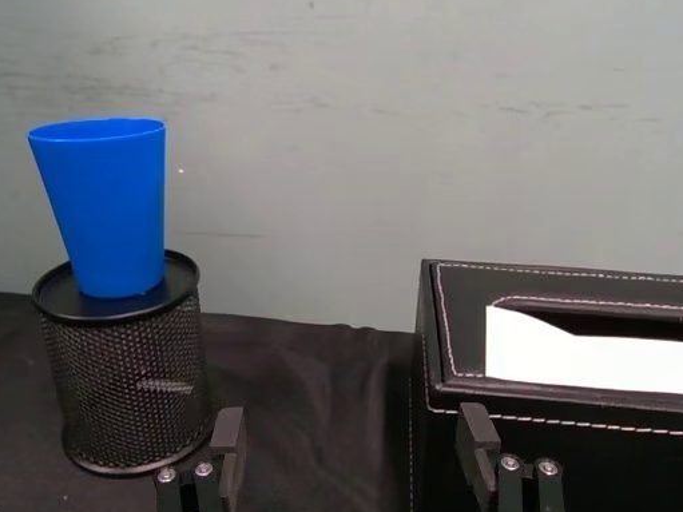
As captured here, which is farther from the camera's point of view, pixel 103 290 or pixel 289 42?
pixel 289 42

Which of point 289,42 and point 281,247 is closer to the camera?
point 289,42

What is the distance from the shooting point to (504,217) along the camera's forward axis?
2.228ft

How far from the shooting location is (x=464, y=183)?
0.67m

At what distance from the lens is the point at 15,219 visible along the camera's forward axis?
75.8 centimetres

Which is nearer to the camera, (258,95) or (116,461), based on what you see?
(116,461)

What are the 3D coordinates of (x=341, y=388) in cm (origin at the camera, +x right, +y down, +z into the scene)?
(0.0, 8.6, 34.6)

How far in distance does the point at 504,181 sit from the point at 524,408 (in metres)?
0.50

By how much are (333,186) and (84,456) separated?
0.47m

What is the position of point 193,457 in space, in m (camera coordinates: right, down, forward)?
(-0.081, 0.111, 0.285)

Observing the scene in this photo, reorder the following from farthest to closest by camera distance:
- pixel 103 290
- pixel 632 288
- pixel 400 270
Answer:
pixel 400 270
pixel 632 288
pixel 103 290

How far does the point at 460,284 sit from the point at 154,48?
0.54 meters

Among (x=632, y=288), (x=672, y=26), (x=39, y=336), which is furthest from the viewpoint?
(x=672, y=26)

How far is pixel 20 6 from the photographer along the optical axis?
63.5cm

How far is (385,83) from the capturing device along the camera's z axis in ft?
2.06

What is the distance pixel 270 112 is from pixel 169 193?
0.18m

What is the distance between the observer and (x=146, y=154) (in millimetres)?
233

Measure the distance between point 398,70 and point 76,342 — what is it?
0.50 meters

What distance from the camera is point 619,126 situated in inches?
24.46

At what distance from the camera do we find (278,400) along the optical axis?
1.092ft

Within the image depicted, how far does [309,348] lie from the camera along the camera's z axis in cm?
38.6

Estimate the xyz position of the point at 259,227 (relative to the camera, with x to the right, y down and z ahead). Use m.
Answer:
(-0.113, -0.039, 0.722)

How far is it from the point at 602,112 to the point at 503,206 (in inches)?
5.98
